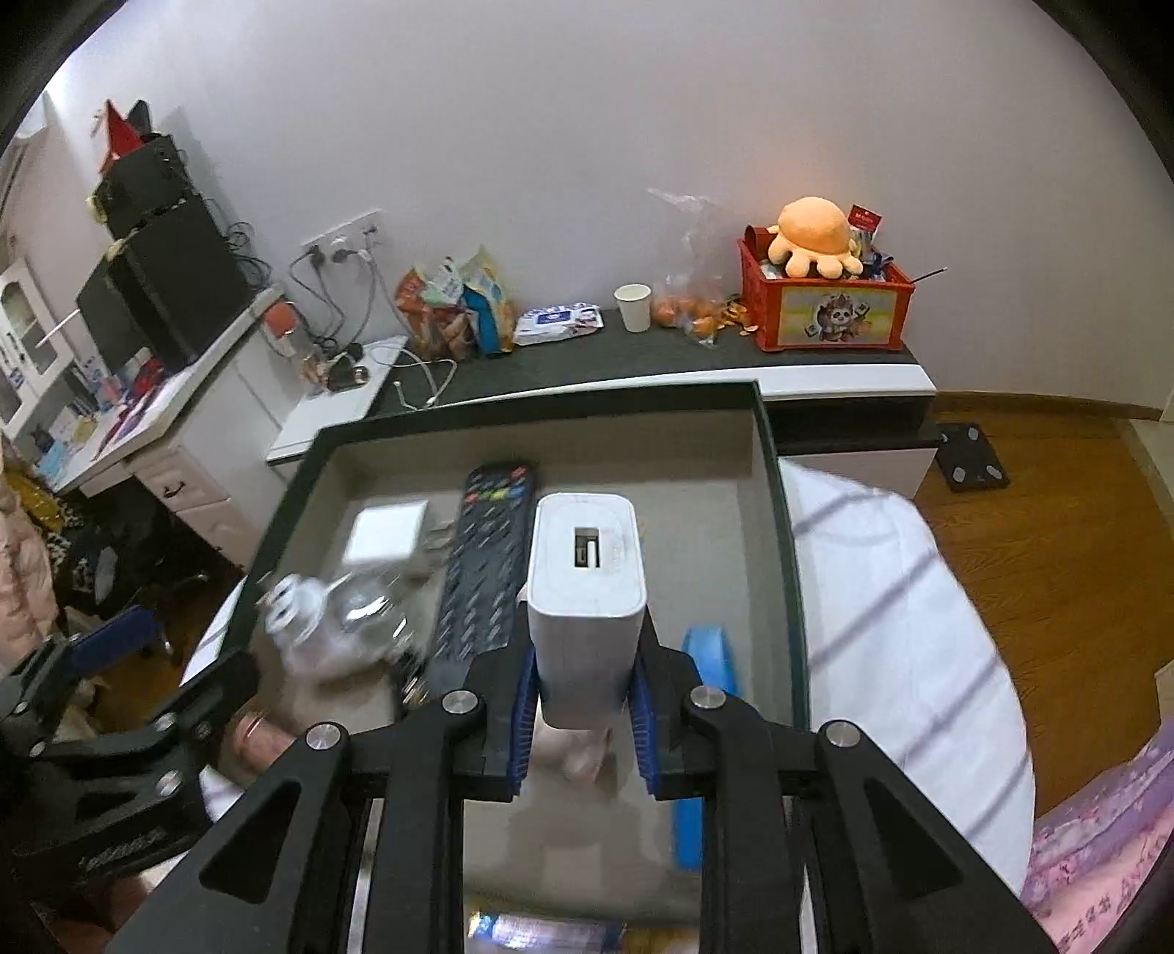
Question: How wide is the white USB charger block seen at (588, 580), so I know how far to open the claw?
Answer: A gripper closing on the white USB charger block seen at (588, 580) needs an opening of about 2.1 centimeters.

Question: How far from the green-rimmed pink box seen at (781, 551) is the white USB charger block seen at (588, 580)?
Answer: The direct distance between the white USB charger block seen at (588, 580) and the green-rimmed pink box seen at (781, 551) works out to 11.7 centimeters.

